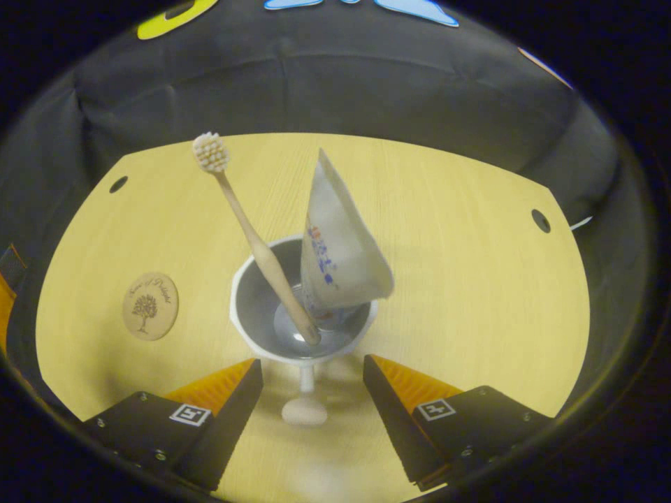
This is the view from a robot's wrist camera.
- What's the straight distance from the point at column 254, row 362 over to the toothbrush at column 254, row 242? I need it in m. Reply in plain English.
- Straight-line distance, the point at column 254, row 362 to the toothbrush at column 254, row 242: 0.094 metres.
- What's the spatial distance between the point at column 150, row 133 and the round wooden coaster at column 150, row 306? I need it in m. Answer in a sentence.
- The estimated distance from the round wooden coaster at column 150, row 306 to the point at column 150, row 133 is 0.657 metres.
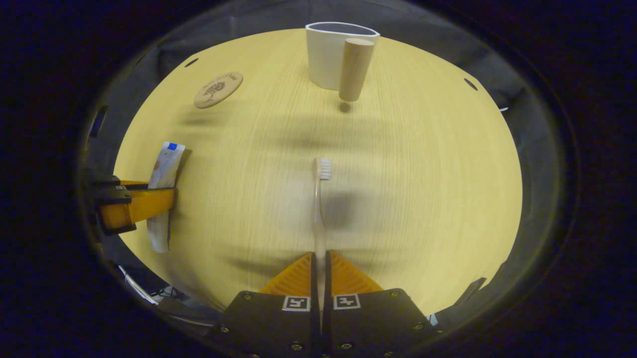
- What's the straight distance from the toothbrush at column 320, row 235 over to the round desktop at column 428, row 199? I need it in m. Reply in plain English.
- Straight-line distance, the toothbrush at column 320, row 235 to the round desktop at column 428, row 199: 0.127 metres.
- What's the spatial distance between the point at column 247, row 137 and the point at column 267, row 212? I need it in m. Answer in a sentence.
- The estimated distance from the point at column 267, row 212 to the point at column 247, row 137 is 0.097 metres.
